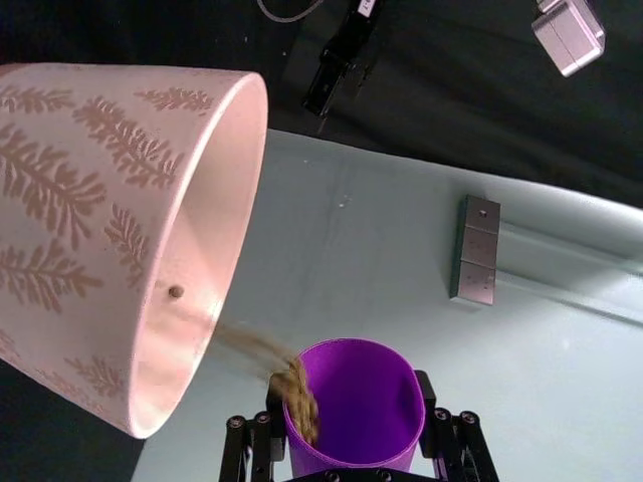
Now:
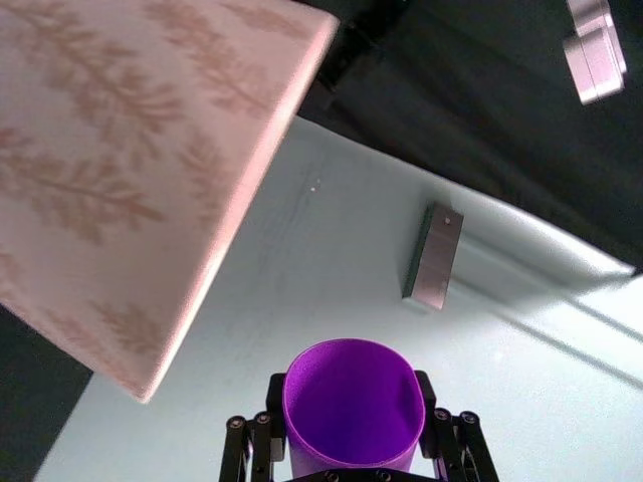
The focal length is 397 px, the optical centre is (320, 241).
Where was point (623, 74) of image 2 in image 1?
[604, 40]
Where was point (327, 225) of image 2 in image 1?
[360, 238]
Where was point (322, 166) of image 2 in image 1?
[346, 181]
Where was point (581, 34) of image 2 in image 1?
[547, 13]
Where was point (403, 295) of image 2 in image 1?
[450, 295]
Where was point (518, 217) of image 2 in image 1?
[561, 195]
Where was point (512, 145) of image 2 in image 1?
[537, 123]
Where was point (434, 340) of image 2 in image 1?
[491, 337]
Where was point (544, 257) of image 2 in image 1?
[597, 232]
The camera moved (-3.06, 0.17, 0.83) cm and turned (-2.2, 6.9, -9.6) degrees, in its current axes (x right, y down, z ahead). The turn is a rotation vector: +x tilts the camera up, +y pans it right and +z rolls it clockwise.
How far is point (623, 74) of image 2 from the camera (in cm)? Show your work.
In image 1: (604, 40)
Lens distortion: small
With the camera's turn undone = (604, 40) rotated by (2.2, -6.9, 9.6) degrees = (569, 81)
Parallax in x = 569 − 623 = -54 px
Pixels from centre = 569 − 320 = 249 px
Depth = (focal length × move right − pixels from centre × move ahead) ÷ parallax = (397 × (-3.06) − 249 × 0.83) ÷ (-54) = (-1214.82 − 206.67) ÷ (-54) = -1421.49 ÷ (-54) = 26.3 cm
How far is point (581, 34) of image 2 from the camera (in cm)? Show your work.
In image 1: (547, 13)
Lens distortion: small
With the camera's turn undone = (547, 13) rotated by (2.2, -6.9, 9.6) degrees = (525, 44)
Parallax in x = 525 − 581 = -56 px
Pixels from centre = 525 − 320 = 205 px
Depth = (focal length × move right − pixels from centre × move ahead) ÷ parallax = (397 × (-3.06) − 205 × 0.83) ÷ (-56) = (-1214.82 − 170.15) ÷ (-56) = -1384.97 ÷ (-56) = 24.7 cm
